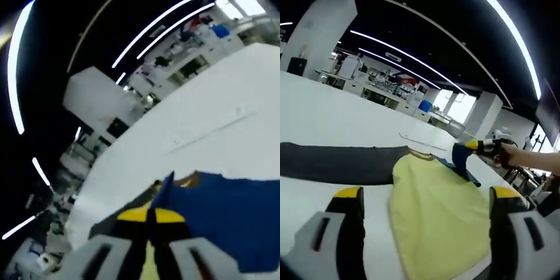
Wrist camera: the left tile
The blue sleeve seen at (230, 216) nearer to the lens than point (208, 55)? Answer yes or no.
yes
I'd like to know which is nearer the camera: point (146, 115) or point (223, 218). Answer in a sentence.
That's point (223, 218).
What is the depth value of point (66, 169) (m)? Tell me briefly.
5.060 m.
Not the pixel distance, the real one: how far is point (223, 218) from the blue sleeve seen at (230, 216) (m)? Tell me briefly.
About 0.012 m.
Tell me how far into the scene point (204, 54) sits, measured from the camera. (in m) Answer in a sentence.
I'd say 1.423 m.
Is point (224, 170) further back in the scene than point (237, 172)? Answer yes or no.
yes
